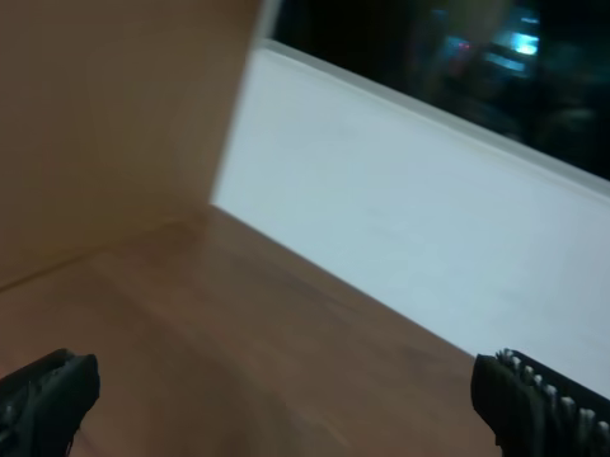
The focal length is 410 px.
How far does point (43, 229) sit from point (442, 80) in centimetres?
67.1

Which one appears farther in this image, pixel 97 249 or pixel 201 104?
pixel 201 104

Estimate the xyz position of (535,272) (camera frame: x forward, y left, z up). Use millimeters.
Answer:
(708, -389, -74)

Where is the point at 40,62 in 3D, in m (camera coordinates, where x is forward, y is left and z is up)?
(0.447, 0.297, 0.186)

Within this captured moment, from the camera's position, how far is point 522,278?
0.720m

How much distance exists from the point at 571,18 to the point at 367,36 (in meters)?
0.307

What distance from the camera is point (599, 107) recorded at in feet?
2.086

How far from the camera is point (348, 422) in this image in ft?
1.866

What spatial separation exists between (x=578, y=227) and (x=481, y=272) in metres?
0.165

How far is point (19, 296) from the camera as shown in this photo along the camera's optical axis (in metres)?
0.553

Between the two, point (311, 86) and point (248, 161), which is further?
point (248, 161)

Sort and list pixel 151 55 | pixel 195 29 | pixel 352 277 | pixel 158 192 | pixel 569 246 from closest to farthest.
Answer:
pixel 151 55 < pixel 195 29 < pixel 569 246 < pixel 158 192 < pixel 352 277

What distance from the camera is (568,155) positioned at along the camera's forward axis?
2.193 feet

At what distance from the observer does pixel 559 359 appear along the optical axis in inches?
28.81

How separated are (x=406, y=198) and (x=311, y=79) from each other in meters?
0.282

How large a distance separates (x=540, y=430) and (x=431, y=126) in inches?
27.01

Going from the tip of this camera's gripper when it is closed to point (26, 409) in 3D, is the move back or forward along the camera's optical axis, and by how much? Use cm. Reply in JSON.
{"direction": "back", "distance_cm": 2.1}

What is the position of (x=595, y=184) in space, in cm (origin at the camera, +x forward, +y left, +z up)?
(65.0, -44.8, 6.8)

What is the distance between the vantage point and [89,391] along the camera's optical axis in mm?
98

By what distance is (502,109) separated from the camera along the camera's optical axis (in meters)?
0.688

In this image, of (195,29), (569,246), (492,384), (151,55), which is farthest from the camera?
(569,246)

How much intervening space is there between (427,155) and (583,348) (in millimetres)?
420

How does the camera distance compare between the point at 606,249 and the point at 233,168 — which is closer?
the point at 606,249

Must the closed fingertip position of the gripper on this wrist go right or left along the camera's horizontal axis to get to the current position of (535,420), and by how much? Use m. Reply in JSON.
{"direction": "right", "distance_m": 0.050}

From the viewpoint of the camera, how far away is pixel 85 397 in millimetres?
96

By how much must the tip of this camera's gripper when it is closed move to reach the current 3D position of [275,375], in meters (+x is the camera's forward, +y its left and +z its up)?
(0.498, 0.039, -0.178)

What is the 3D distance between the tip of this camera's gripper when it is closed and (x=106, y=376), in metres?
0.495
